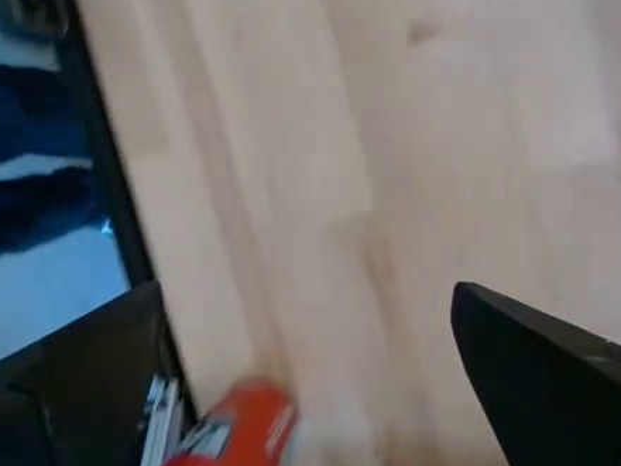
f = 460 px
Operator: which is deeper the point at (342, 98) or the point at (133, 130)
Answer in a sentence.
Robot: In this photo, of the point at (342, 98) and the point at (133, 130), the more distant one is the point at (133, 130).
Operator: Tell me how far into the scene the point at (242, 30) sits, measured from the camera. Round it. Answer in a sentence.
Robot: The depth of the point at (242, 30) is 0.32 m.
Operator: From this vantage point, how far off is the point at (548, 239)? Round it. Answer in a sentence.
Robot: The distance from the camera to the point at (548, 239) comes out to 0.29 m.
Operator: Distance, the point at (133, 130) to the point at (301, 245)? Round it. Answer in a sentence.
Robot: The straight-line distance between the point at (133, 130) and the point at (301, 245) is 0.17 m.
